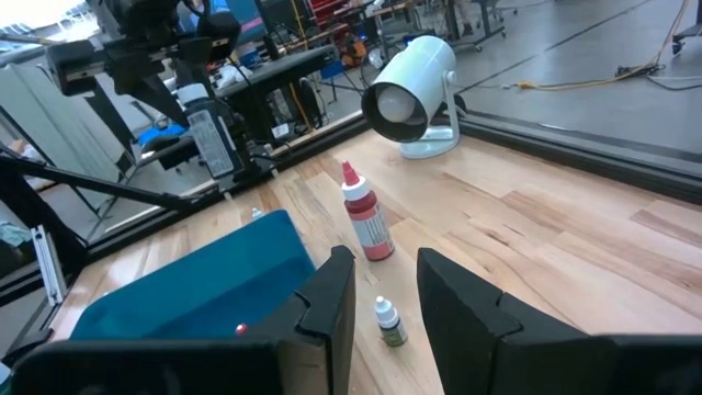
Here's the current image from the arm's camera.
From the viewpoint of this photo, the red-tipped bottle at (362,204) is fourteen inches away.
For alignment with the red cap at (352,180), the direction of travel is left.
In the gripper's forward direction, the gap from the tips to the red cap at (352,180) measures ten inches.
